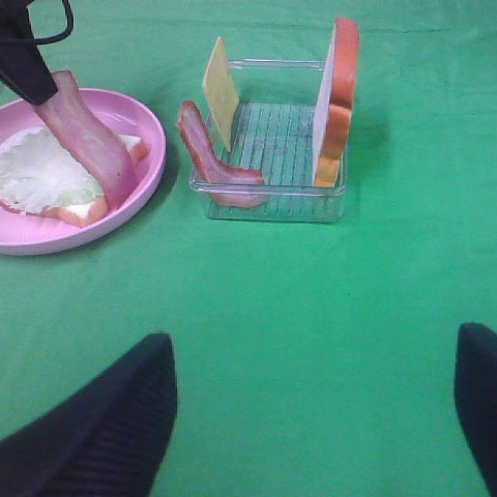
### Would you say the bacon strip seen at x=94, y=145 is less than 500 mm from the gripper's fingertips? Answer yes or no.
yes

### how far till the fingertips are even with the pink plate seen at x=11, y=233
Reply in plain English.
325 mm ahead.

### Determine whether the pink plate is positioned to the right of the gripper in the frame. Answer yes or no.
no

